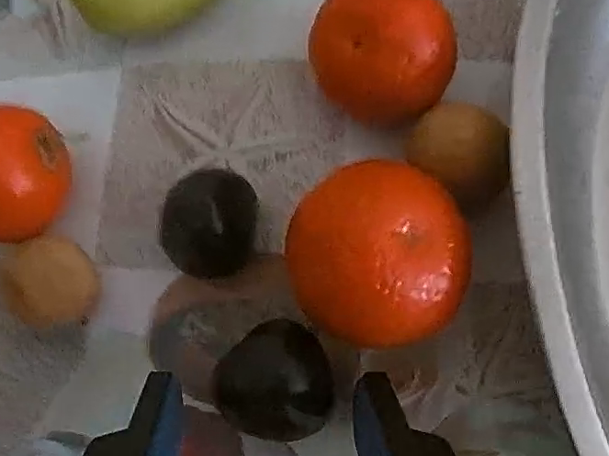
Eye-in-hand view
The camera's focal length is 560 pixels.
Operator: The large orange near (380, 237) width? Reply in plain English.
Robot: 3.8 cm
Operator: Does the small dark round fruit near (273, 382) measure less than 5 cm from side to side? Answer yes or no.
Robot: yes
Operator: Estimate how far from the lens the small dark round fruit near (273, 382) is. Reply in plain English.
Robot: Its depth is about 11.6 cm.
